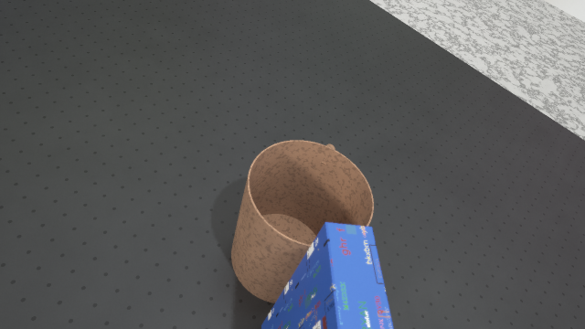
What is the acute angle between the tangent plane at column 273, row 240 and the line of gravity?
~1 deg
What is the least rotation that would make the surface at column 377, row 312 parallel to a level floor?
~0 deg
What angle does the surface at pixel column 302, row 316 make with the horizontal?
~90 deg
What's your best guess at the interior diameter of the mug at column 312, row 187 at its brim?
~90 millimetres
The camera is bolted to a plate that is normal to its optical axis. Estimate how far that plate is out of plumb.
~47 deg
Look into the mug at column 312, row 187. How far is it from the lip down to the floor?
~104 millimetres
